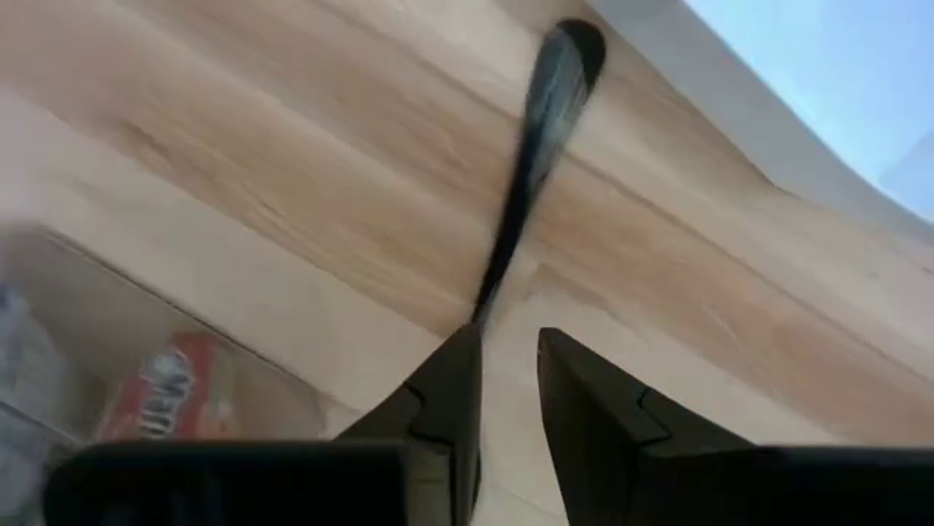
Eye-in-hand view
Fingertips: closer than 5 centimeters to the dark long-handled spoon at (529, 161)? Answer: No
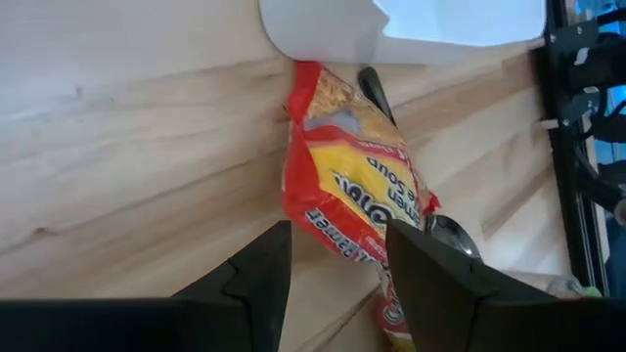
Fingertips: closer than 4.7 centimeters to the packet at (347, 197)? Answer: Yes
